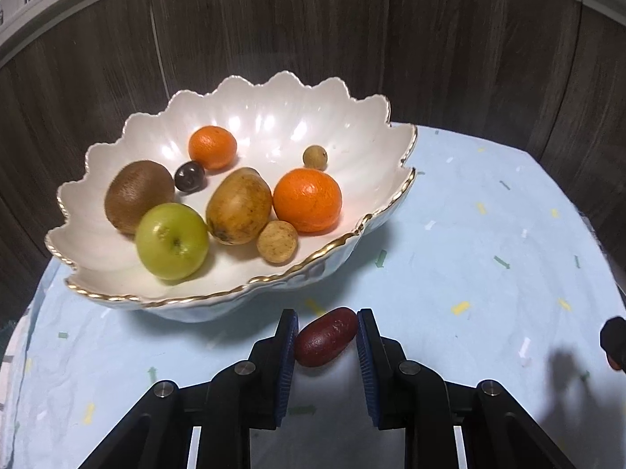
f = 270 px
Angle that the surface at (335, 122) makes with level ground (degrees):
56°
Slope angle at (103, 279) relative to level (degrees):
66°
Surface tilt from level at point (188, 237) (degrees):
57°
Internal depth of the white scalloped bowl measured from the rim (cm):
6 centimeters
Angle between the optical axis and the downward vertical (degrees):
43°
